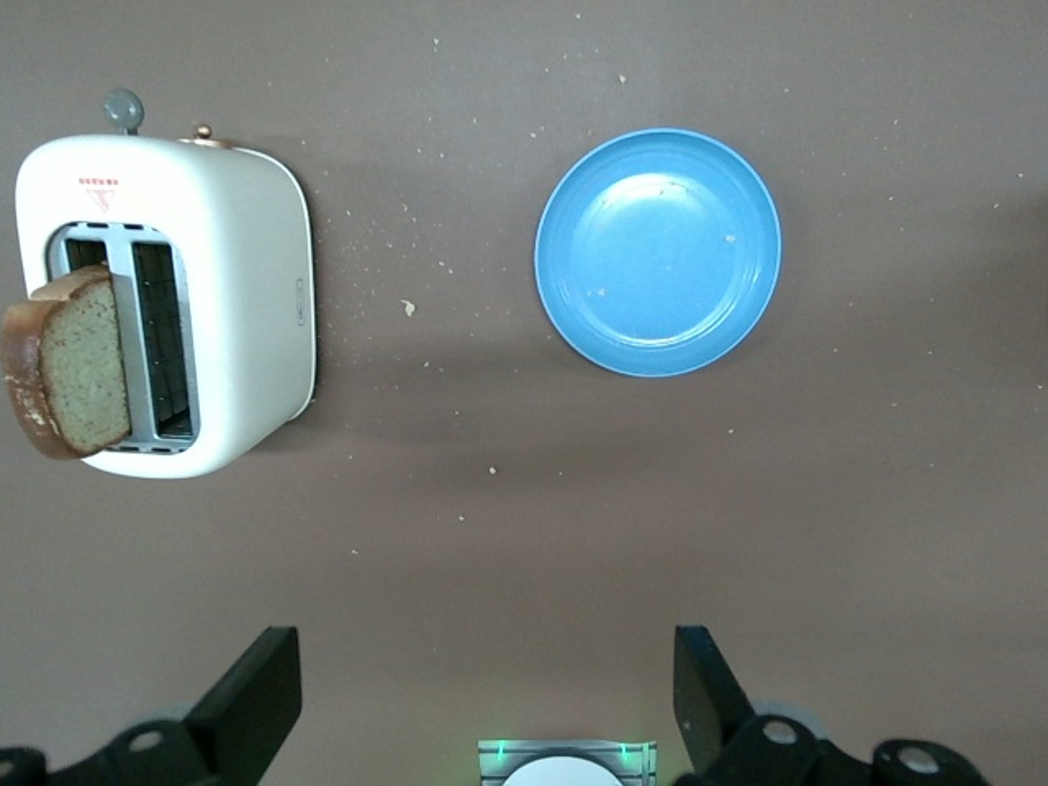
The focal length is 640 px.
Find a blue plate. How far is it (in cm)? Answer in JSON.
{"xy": [660, 238], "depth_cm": 52.4}
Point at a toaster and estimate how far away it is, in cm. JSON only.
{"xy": [198, 221], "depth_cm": 38.4}
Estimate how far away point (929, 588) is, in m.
0.621
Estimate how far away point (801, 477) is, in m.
0.590
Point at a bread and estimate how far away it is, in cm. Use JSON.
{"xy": [63, 361], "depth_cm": 35.6}
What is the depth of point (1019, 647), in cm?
63.6
